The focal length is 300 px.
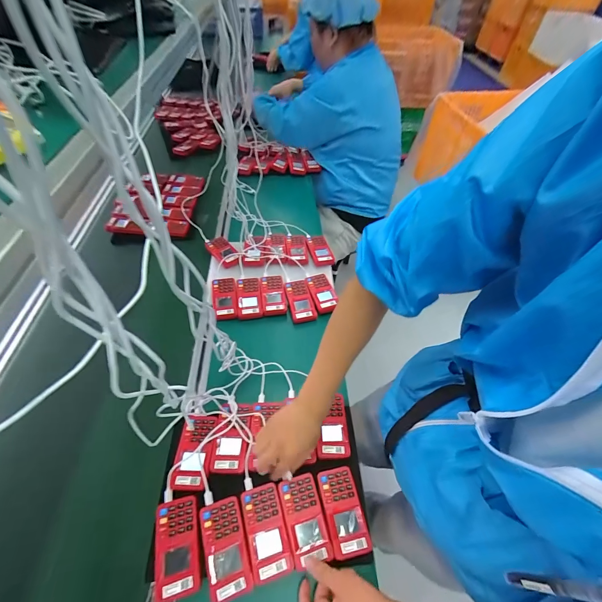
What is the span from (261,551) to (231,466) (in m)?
0.130

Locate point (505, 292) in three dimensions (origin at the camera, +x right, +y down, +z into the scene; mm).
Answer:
(222, -10, 327)

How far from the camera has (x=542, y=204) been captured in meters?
0.200

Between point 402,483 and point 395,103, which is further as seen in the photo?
point 395,103

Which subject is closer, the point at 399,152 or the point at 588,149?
the point at 588,149

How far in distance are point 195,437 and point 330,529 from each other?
0.905 feet

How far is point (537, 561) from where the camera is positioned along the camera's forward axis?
0.301 meters

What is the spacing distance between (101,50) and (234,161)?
0.588 metres

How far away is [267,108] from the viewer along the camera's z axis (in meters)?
1.116

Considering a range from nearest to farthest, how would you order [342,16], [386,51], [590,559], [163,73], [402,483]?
[590,559] < [402,483] < [163,73] < [342,16] < [386,51]

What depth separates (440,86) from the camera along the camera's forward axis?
1.833 metres

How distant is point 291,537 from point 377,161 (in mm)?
1149

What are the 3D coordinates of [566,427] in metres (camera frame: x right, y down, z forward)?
(0.177, 0.084, 0.201)

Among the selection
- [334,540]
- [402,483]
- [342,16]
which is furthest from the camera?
[342,16]

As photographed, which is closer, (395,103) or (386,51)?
(395,103)

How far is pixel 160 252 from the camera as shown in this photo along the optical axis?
0.769ft

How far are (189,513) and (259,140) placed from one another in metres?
1.272

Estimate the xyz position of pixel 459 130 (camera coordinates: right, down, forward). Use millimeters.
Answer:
(720, -774, 1372)

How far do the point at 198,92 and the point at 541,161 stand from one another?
1.655 metres

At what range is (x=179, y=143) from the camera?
1240 mm

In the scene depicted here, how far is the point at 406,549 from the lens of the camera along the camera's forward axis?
54.8 cm

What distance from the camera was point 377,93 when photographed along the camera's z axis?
1061 mm

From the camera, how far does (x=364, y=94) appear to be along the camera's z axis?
101.3cm
